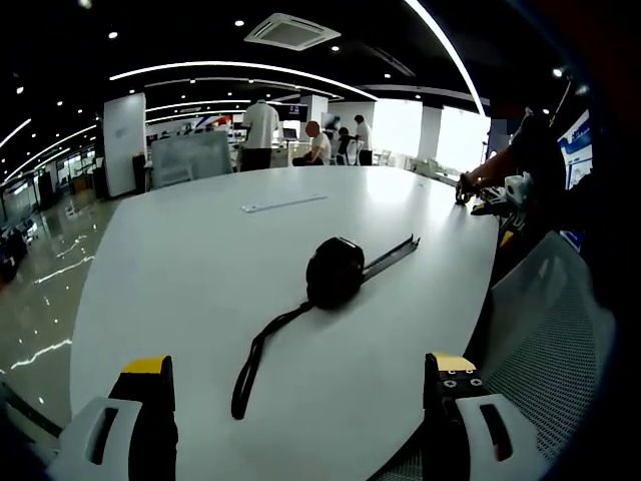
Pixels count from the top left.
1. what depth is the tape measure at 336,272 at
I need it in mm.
262 mm.
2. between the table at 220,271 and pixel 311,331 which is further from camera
The table at 220,271.
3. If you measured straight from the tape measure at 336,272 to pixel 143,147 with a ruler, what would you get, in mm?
5471 mm.
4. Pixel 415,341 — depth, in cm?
23.9 cm.
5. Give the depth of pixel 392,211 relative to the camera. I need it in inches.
25.9 in.
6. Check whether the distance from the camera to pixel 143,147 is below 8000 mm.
Yes.
